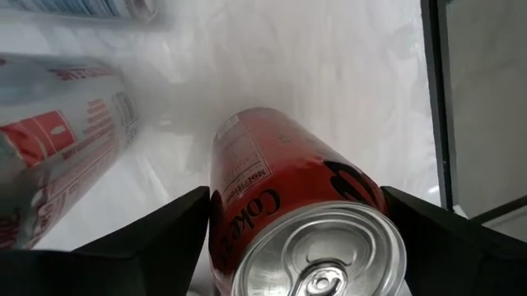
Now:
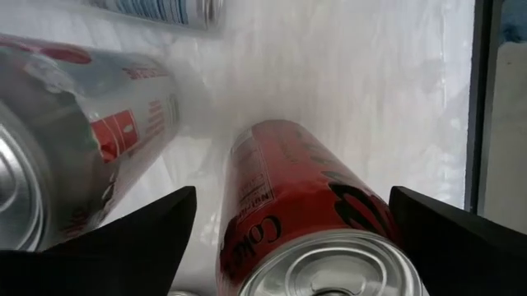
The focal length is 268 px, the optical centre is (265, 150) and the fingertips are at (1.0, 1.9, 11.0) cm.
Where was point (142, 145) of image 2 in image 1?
[82, 146]
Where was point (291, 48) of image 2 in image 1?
[241, 30]
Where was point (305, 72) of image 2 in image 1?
[260, 54]
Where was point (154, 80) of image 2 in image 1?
[94, 79]
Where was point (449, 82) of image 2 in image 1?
[420, 47]
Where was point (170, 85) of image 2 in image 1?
[116, 84]
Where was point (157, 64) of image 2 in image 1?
[102, 64]
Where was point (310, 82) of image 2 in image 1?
[268, 63]
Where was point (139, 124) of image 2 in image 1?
[74, 125]
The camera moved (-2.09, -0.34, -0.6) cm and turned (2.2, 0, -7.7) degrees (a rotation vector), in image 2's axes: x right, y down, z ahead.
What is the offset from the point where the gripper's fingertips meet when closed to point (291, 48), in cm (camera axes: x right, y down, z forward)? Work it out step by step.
Same point in image 1: (241, 30)
Lens distortion: small
With the camera's turn undone = (241, 30) rotated by (-2.2, 0, 7.7) degrees = (257, 40)
Parallax in x = 257 - 291 = -34 px
Pixels from centre = 257 - 265 = -8 px
Depth = (focal length * move right - pixels from centre * move ahead) / parallax = (268 * (-2.09) - (-8) * (-0.6)) / (-34) = (-560.12 - 4.8) / (-34) = -564.92 / (-34) = 16.6 cm
Right of the camera = (x - centre x) * depth / focal length = (291 - 265) * 16.6 / 268 = 1.6 cm
Down from the camera = (y - centre y) * depth / focal length = (48 - 150) * 16.6 / 268 = -6.3 cm
Offset = (right, down, depth) - fingertips = (1.6, -6.3, 16.6) - (1.0, 1.9, 11.0) = (0.6, -8.2, 5.6) cm
Would closing now pinch that exact spot? no
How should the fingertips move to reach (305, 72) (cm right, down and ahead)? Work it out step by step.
Same point in image 1: (260, 54)
Lens distortion: small
With the camera's turn undone = (260, 54) rotated by (-2.2, 0, 7.7) degrees = (272, 66)
Parallax in x = 272 - 305 = -33 px
Pixels from centre = 272 - 265 = 7 px
Depth = (focal length * move right - pixels from centre * move ahead) / parallax = (268 * (-2.09) - 7 * (-0.6)) / (-33) = (-560.12 - (-4.2)) / (-33) = -555.92 / (-33) = 16.8 cm
Right of the camera = (x - centre x) * depth / focal length = (305 - 265) * 16.8 / 268 = 2.5 cm
Down from the camera = (y - centre y) * depth / focal length = (72 - 150) * 16.8 / 268 = -4.9 cm
Offset = (right, down, depth) - fingertips = (2.5, -4.9, 16.8) - (1.0, 1.9, 11.0) = (1.5, -6.8, 5.8) cm
Would closing now pinch that exact spot? no
